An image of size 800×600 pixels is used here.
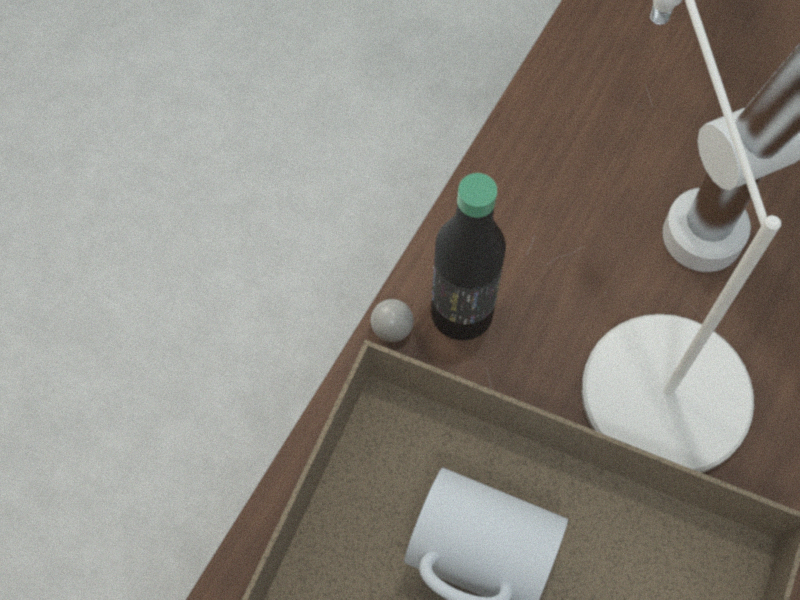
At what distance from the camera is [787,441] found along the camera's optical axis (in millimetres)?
1053

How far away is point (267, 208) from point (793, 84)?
4.607ft

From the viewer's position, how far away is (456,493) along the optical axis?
3.102 feet

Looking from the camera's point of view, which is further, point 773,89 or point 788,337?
point 788,337

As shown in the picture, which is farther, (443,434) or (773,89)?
(443,434)

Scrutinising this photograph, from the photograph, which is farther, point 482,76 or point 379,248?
point 482,76

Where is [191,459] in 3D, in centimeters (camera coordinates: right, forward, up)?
(-35.1, 194.6, -26.8)

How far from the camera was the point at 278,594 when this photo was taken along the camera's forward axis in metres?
0.991

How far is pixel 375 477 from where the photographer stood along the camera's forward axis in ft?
3.394

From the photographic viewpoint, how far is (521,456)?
1043 mm

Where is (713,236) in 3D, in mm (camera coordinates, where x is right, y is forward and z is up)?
(295, 1090, 60)

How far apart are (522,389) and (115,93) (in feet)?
4.725

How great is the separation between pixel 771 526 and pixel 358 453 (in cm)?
36.4

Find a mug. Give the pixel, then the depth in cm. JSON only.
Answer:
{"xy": [483, 541], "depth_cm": 92.7}

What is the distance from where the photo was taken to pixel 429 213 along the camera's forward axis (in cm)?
115.1

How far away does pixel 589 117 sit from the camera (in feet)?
3.933

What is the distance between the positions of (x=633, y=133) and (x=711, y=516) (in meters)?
0.402

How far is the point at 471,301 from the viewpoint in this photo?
1.013 m
